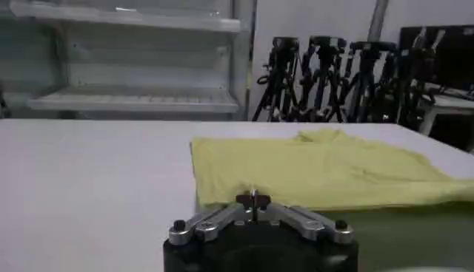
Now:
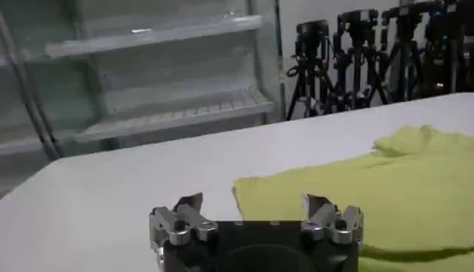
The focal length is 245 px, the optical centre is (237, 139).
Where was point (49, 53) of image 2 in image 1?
[13, 9]
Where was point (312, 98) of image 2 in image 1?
[276, 108]
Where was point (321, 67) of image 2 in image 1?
[288, 81]
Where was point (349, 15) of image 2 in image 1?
[320, 38]
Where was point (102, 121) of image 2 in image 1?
[62, 91]
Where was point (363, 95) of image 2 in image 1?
[322, 114]
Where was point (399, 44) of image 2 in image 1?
[359, 74]
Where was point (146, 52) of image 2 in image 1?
[123, 32]
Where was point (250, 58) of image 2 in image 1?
[225, 60]
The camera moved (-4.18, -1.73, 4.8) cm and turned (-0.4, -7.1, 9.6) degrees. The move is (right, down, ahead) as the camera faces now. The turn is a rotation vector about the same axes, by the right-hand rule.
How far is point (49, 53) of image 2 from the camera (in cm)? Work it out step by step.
Same point in image 1: (13, 9)
Lens distortion: small
Without the rotation = (13, 9) rotated by (0.4, 7.1, -9.6) degrees = (47, 53)
Shift in x = 47 - 49 = -2 px, too small to triangulate
Depth by eye ~ 97.7 cm
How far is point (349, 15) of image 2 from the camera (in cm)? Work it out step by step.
Same point in image 1: (320, 38)
Lens distortion: small
Without the rotation = (320, 38) rotated by (0.4, 7.1, -9.6) degrees = (336, 15)
Shift in x = 336 - 349 = -13 px
Pixels from centre = 336 - 237 = 99 px
Depth = (focal length * move right - pixels from centre * move ahead) / shift = (245 * (-4.18) - 99 * 4.8) / (-13) = (-1024.1 - 475.2) / (-13) = -1499.3 / (-13) = 115.3 cm
